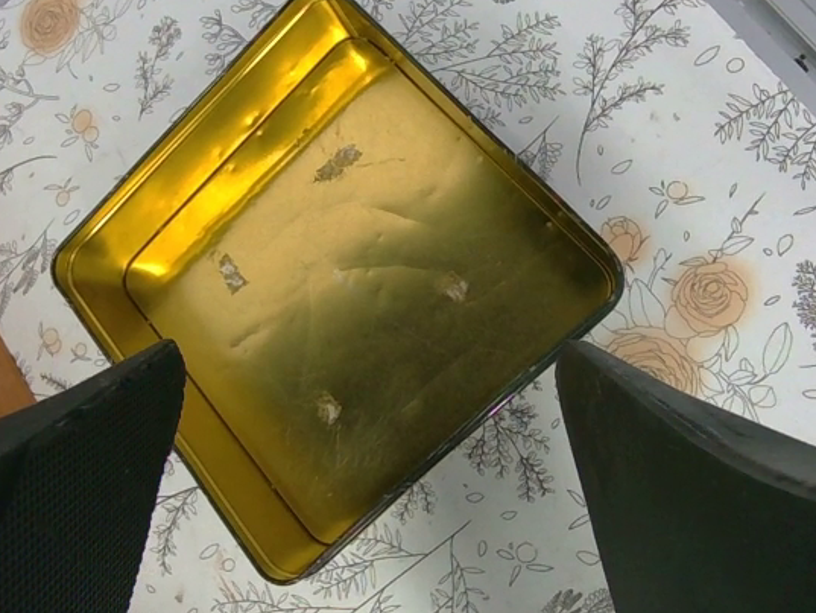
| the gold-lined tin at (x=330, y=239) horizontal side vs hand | Left. |
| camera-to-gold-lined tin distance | 29.7 cm. |
